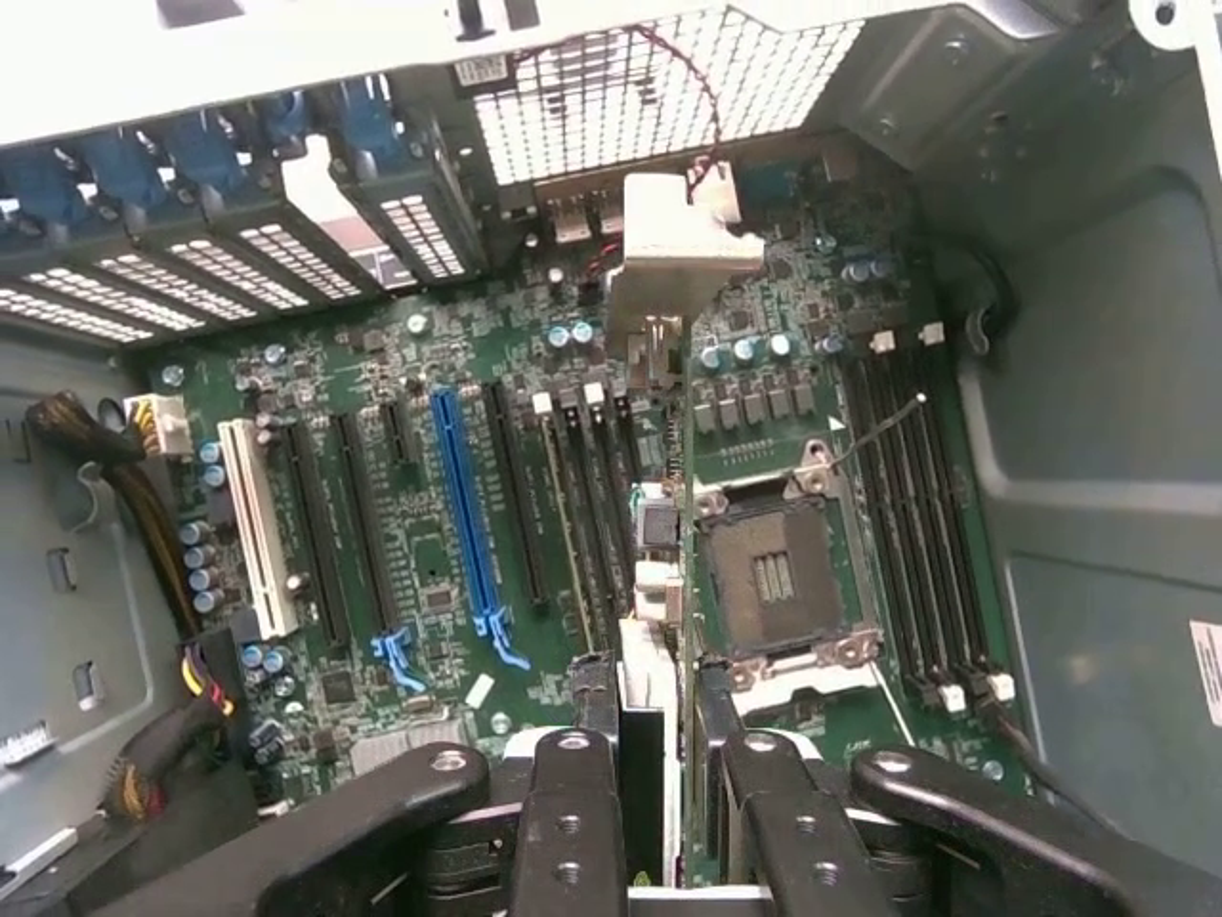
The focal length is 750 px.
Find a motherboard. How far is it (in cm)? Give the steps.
Position in the image: (434, 486)
Edge pixels: (198, 607), (969, 464)
Size in the image = sqrt((969 - 198)^2 + (607 - 464)^2) = 784 px
Physical size ≈ 31.8 cm
Depth = focal length * physical size / size in the image = 750 * 31.8 / 784 = 30.4 cm
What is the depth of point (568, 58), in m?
0.195
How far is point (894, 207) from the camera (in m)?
0.311
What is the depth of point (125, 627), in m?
0.267
